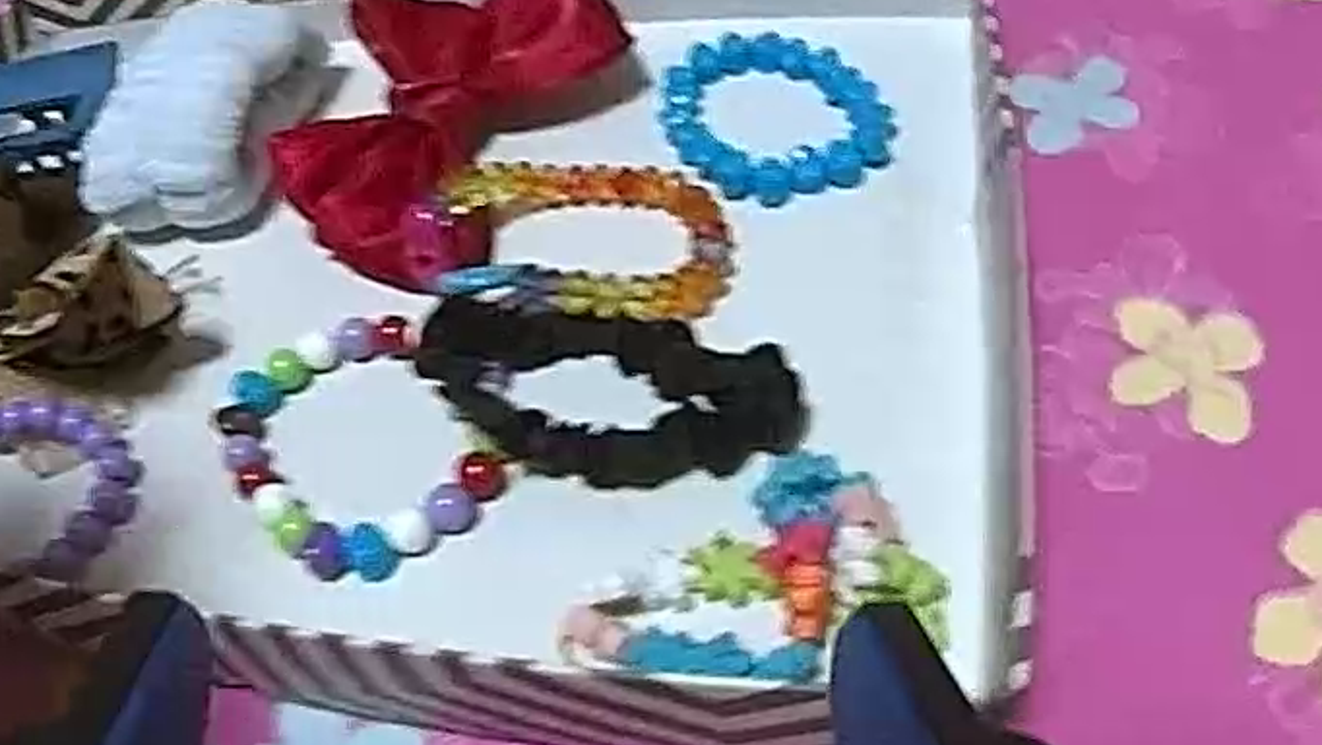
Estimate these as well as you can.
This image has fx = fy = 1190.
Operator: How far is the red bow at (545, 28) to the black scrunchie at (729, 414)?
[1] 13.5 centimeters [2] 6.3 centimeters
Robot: 1
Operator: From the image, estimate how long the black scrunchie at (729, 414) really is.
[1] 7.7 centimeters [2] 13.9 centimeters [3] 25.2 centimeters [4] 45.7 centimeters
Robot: 1
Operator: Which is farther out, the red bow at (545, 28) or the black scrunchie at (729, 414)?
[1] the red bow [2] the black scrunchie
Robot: 1
